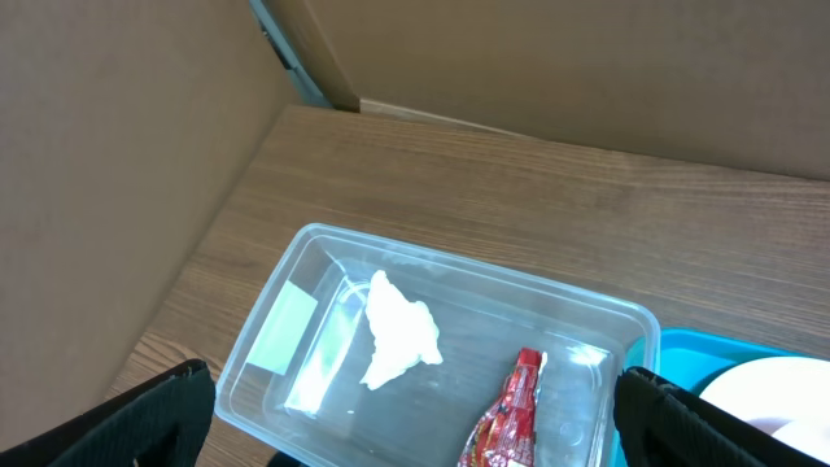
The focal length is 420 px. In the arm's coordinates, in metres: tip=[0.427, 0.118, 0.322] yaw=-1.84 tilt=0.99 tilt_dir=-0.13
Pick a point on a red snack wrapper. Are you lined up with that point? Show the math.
Red snack wrapper: at (499, 446)
Spot straight below the gripper: (488, 449)
Gap right in the image: about 0.009 m
Gap up in the image: about 0.001 m
Image right, in the arm's axes = (cos(yaw), sin(yaw)) = (cos(-1.84), sin(-1.84)) = (-0.266, -0.964)
Image up, in the arm's axes = (-sin(yaw), cos(yaw)) = (0.964, -0.266)
Move = gap right * image right + gap up * image up = 0.009 * (-0.266, -0.964) + 0.001 * (0.964, -0.266) = (-0.001, -0.009) m
Goal = tip + move = (0.427, 0.118) + (-0.001, -0.009) = (0.426, 0.109) m
Distance to move = sqrt((-0.001)^2 + (-0.009)^2) = 0.009 m
Lined up (within 0.02 m)? 0.009 < 0.02, so yes
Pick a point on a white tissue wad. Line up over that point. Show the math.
White tissue wad: at (402, 324)
Spot straight below the gripper: (488, 449)
Gap right in the image: about -0.071 m
Gap up in the image: about 0.104 m
Image right, in the arm's axes = (cos(yaw), sin(yaw)) = (cos(-1.84), sin(-1.84)) = (-0.266, -0.964)
Image up, in the arm's axes = (-sin(yaw), cos(yaw)) = (0.964, -0.266)
Move = gap right * image right + gap up * image up = -0.071 * (-0.266, -0.964) + 0.104 * (0.964, -0.266) = (0.119, 0.041) m
Goal = tip + move = (0.427, 0.118) + (0.119, 0.041) = (0.546, 0.159) m
Distance to move = sqrt(0.119^2 + 0.041^2) = 0.126 m
Already lined up (within 0.02 m)? 0.126 >= 0.02, so no
